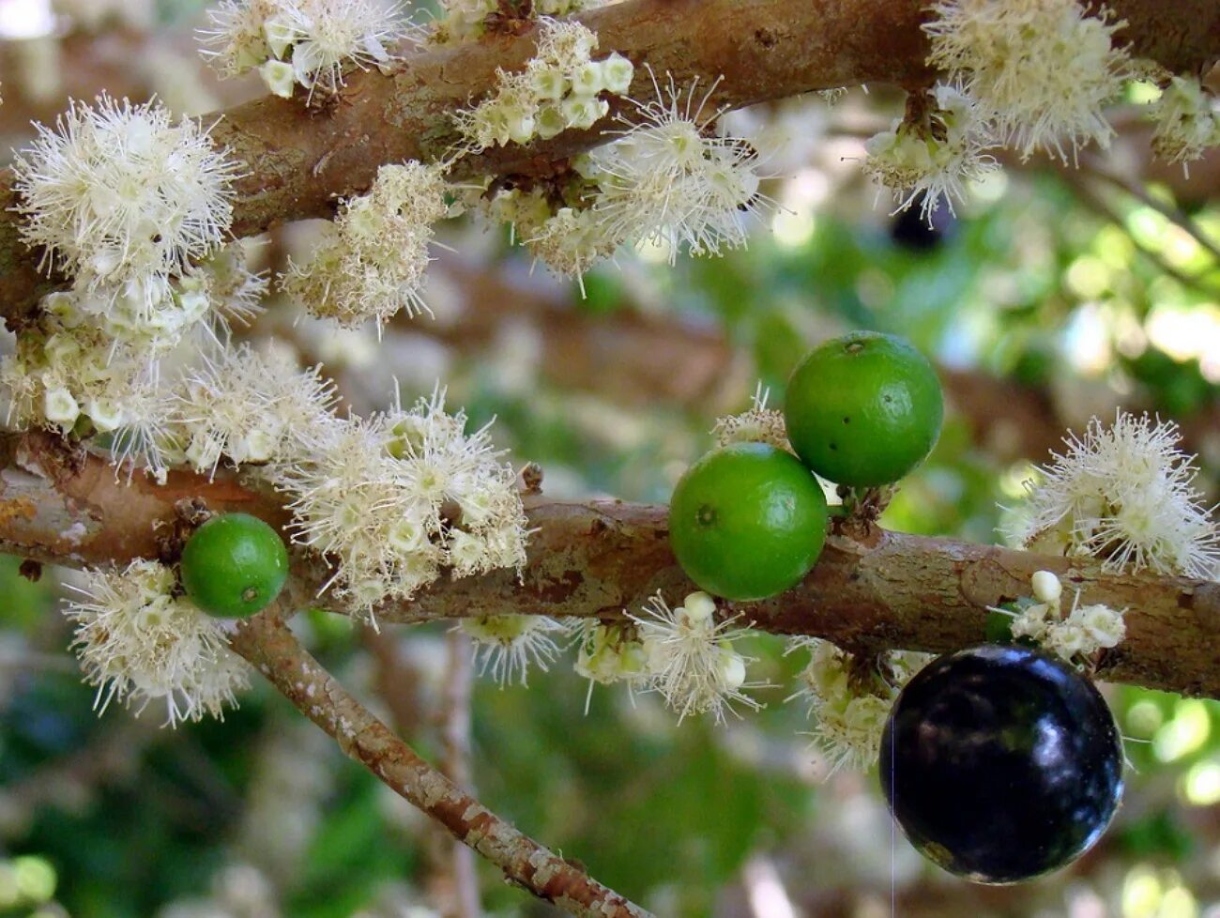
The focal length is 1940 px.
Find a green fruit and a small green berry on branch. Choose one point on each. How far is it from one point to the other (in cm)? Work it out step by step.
Green fruit: pixel (747, 521), depth ≈ 18.9 cm
Small green berry on branch: pixel (235, 565), depth ≈ 19.9 cm
Gap across the image ≈ 5.2 cm
Depth gap = 19.9 − 18.9 = 1.0 cm
Distance = √(gap across the image² + depth gap²) = √(5.2² + 1.0²) = 5.3 cm
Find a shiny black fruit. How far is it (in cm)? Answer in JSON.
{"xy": [1001, 764], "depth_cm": 18.3}
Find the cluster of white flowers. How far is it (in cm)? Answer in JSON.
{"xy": [645, 190], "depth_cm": 20.7}
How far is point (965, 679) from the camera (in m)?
0.18
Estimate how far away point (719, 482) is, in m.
0.19
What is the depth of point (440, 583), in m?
0.21
